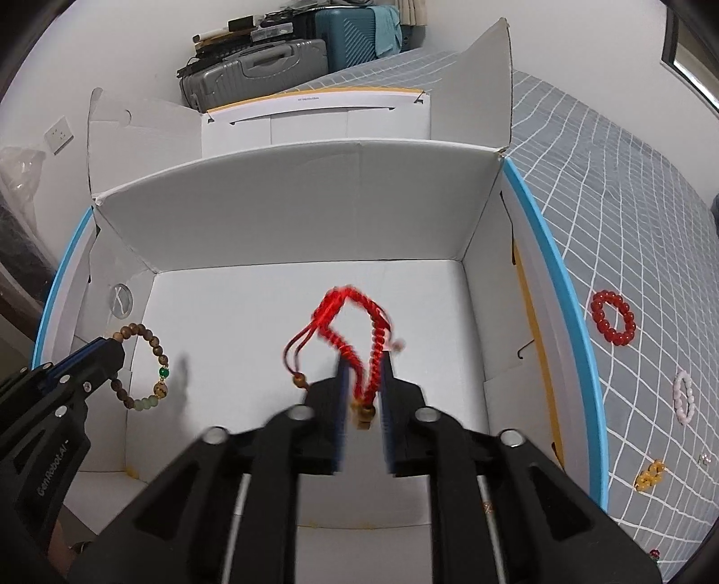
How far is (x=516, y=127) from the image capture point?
0.491m

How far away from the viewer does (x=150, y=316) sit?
220mm

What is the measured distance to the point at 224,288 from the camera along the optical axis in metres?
0.235

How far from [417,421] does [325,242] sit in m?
0.177

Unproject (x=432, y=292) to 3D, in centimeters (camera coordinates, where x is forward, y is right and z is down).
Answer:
(23.2, 5.6, 0.0)

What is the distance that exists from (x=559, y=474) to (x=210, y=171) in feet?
0.746

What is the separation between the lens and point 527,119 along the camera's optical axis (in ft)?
1.743

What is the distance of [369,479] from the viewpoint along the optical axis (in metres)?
0.162

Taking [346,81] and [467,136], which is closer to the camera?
[467,136]

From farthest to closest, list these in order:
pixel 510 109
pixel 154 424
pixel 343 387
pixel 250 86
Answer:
pixel 250 86 → pixel 154 424 → pixel 510 109 → pixel 343 387

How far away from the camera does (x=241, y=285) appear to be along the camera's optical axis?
0.774ft

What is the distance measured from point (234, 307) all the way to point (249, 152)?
13.6 centimetres

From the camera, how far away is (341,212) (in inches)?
7.70

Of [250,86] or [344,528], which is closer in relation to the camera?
[344,528]

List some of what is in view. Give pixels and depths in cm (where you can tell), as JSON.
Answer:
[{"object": "pale bead bracelet", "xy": [684, 398]}, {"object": "box", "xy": [292, 211], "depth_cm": 19.2}, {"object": "red bead bracelet", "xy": [613, 317]}, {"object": "red braided cord bracelet", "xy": [355, 324]}, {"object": "grey checked sheet", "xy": [629, 202]}]

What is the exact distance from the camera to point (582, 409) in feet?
0.271

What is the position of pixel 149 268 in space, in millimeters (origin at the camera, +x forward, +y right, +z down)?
(232, -238, -27)

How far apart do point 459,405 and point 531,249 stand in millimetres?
124
